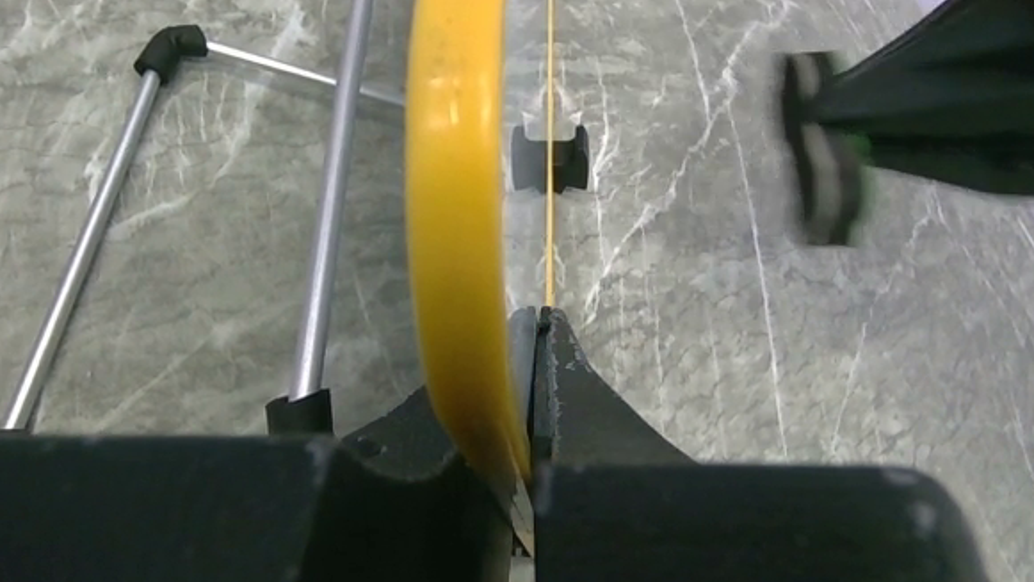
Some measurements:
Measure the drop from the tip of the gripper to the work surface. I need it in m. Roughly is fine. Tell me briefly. The tool tip's height over the work surface is 0.10 m.
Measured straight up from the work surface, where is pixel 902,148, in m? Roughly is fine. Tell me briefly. Relative to the work surface, the height of pixel 902,148 is 0.12 m.
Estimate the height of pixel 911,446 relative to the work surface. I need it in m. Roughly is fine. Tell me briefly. Pixel 911,446 is 0.00 m above the work surface.
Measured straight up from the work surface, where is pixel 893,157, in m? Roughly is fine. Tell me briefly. Measured up from the work surface, pixel 893,157 is at 0.12 m.
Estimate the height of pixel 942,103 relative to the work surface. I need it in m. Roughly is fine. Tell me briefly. Relative to the work surface, the height of pixel 942,103 is 0.14 m.
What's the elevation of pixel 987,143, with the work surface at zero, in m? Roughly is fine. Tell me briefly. Measured up from the work surface, pixel 987,143 is at 0.14 m.
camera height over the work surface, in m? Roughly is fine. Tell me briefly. The lens's height over the work surface is 0.23 m.
